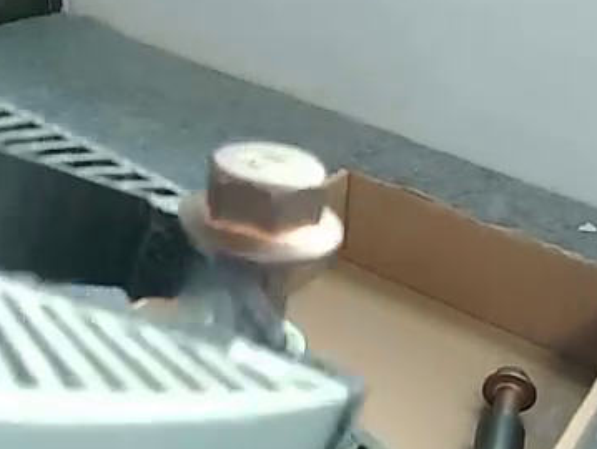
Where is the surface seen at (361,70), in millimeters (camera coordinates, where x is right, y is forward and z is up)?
(45, 548, 110)

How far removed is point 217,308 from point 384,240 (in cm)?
28.1

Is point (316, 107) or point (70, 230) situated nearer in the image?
point (70, 230)

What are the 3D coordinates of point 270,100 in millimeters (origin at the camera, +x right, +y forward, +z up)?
(-22, 587, 96)

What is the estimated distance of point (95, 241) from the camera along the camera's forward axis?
102 mm

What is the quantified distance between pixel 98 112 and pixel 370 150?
198mm

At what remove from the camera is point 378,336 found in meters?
0.339

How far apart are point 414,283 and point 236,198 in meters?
0.290

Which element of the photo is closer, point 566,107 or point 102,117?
point 566,107

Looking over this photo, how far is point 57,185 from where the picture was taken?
0.096 meters

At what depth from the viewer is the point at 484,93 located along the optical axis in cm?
49.5

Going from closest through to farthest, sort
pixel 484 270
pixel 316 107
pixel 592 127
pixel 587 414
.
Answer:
pixel 587 414 < pixel 484 270 < pixel 592 127 < pixel 316 107

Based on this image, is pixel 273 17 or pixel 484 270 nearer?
pixel 484 270

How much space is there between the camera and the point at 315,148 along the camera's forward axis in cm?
51.6

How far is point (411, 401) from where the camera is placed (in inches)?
12.00

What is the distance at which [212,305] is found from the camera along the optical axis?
0.096 metres

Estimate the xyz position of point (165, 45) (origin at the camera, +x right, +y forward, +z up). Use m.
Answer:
(-0.117, 0.670, 0.157)

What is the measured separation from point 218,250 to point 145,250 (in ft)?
0.062

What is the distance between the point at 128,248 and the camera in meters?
0.104

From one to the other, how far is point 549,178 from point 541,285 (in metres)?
0.173

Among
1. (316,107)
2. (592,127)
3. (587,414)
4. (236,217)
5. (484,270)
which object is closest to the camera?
(236,217)

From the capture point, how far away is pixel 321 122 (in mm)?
557

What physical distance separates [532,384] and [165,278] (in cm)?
22.5
